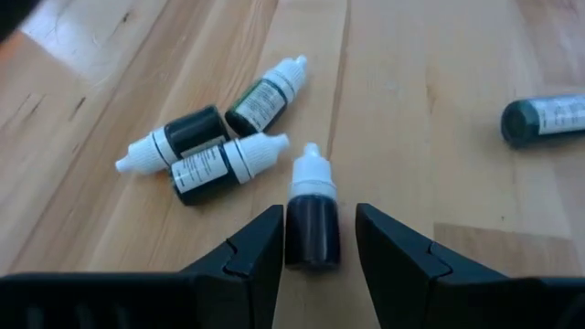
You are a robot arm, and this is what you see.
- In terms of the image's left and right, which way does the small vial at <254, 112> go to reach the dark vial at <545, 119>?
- right
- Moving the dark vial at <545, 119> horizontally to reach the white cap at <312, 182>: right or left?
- left
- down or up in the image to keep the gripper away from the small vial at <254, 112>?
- down
